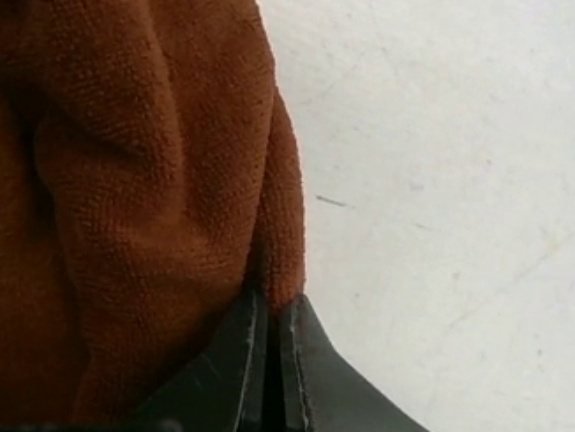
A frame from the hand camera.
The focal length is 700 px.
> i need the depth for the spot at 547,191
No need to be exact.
0.25 m.
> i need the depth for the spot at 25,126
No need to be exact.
0.14 m.
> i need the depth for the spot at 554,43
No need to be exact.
0.27 m.
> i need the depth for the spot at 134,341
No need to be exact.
0.13 m.
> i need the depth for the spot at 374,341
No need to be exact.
0.21 m.
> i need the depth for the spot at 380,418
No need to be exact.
0.08 m.
